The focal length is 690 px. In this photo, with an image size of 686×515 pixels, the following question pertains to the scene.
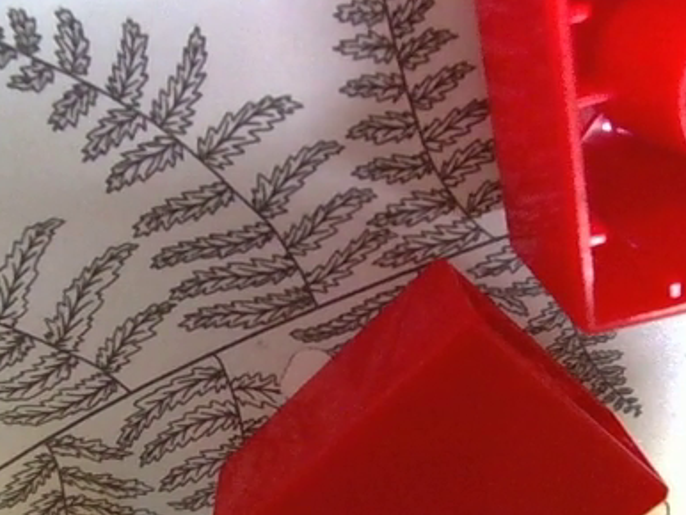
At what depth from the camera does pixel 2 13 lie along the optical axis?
0.212ft

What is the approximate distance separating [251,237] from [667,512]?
6.7 cm

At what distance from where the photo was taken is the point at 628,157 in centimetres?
6.3

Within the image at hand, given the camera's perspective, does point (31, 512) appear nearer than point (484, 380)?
No

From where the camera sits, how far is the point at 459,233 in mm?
76

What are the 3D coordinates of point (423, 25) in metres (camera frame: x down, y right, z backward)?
(-0.022, 0.008, -0.068)

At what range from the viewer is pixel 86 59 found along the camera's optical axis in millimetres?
67

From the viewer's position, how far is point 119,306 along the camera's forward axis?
0.250 ft

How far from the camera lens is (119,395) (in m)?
0.08

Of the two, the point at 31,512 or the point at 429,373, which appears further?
the point at 31,512

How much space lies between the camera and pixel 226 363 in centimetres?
8.0

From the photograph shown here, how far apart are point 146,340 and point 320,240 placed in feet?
0.08

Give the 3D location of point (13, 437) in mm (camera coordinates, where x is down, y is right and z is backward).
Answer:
(22, -40, -81)

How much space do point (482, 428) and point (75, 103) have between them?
0.05m

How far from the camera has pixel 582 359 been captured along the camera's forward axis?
8.3 centimetres
